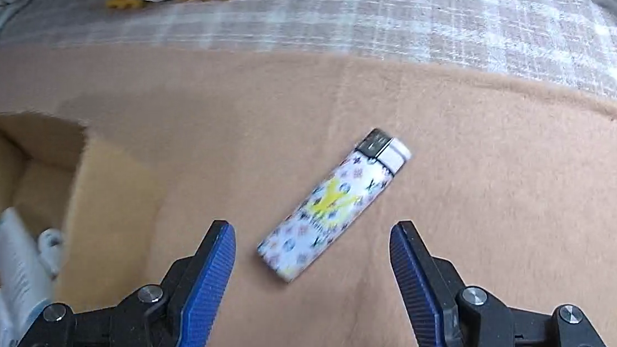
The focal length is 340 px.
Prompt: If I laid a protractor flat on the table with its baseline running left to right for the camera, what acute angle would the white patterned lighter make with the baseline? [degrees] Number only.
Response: 44

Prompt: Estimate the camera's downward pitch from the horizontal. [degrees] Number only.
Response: 67

